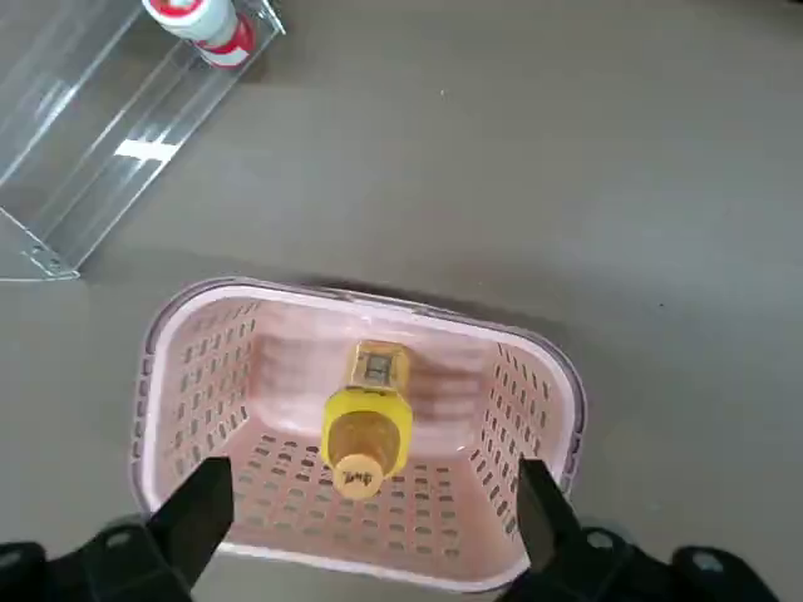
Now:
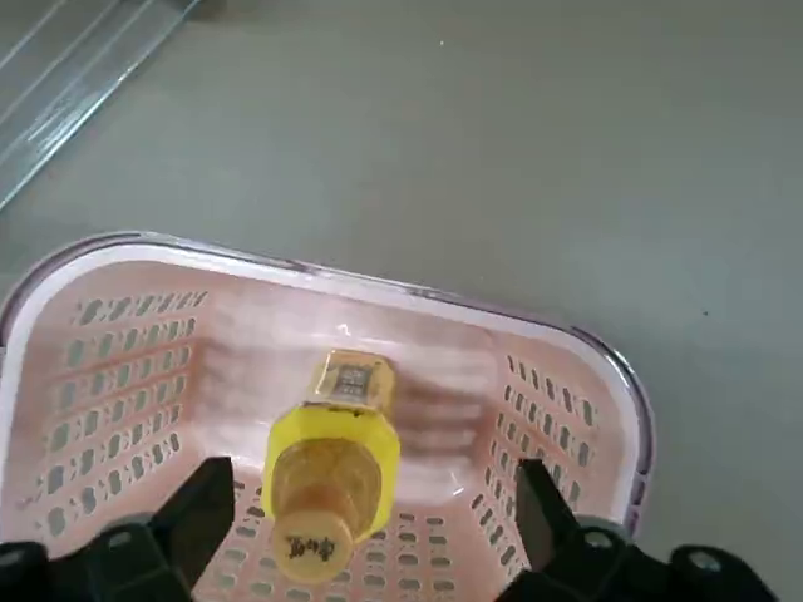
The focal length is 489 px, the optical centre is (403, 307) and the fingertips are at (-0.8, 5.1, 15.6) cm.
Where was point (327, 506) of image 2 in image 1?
[367, 454]
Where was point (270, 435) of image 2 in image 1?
[325, 408]
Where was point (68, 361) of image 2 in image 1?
[185, 361]
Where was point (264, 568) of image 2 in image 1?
[322, 486]
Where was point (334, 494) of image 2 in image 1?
[370, 447]
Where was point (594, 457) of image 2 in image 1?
[548, 421]
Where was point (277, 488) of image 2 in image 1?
[332, 442]
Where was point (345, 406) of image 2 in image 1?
[374, 389]
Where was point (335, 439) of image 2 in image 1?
[369, 411]
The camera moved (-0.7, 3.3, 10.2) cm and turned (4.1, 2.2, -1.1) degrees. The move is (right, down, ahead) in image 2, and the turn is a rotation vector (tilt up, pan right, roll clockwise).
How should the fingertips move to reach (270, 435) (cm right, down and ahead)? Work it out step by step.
In image 1: (325, 408)
Lens distortion: small
Without the rotation = (325, 408) rotated by (-4.1, -2.2, 1.1) degrees = (302, 444)
Disparity in x = 302 - 270 = 32 px
Pixels from centre = 302 - 403 = -101 px
Depth = (focal length * move right - pixels from centre * move ahead) / disparity = (489 * (-0.7) - (-101) * 10.2) / 32 = (-342.3 - (-1030.2)) / 32 = 687.9 / 32 = 21.5 cm
Right of the camera = (x - centre x) * depth / focal length = (270 - 403) * 21.5 / 489 = -5.8 cm
Down from the camera = (y - centre y) * depth / focal length = (435 - 307) * 21.5 / 489 = 5.6 cm
From the fingertips = (right, down, depth) - fingertips = (-5.8, 5.6, 21.5) - (-0.8, 5.1, 15.6) = (-5.0, 0.5, 5.9) cm
If I closed now, would that point be between the fingertips? no
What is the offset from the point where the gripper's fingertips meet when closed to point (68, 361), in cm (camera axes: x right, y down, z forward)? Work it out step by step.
In image 1: (185, 361)
Lens distortion: small
Without the rotation = (185, 361) rotated by (-4.1, -2.2, 1.1) degrees = (158, 394)
Disparity in x = 158 - 68 = 90 px
Pixels from centre = 158 - 403 = -245 px
Depth = (focal length * move right - pixels from centre * move ahead) / disparity = (489 * (-0.7) - (-245) * 10.2) / 90 = (-342.3 - (-2499)) / 90 = 2156.7 / 90 = 24.0 cm
Right of the camera ≈ -16.7 cm
Down from the camera ≈ 2.7 cm
From the fingertips = (right, down, depth) - fingertips = (-16.7, 2.7, 24.0) - (-0.8, 5.1, 15.6) = (-15.9, -2.4, 8.4) cm
If I closed now, would that point be between the fingertips? no
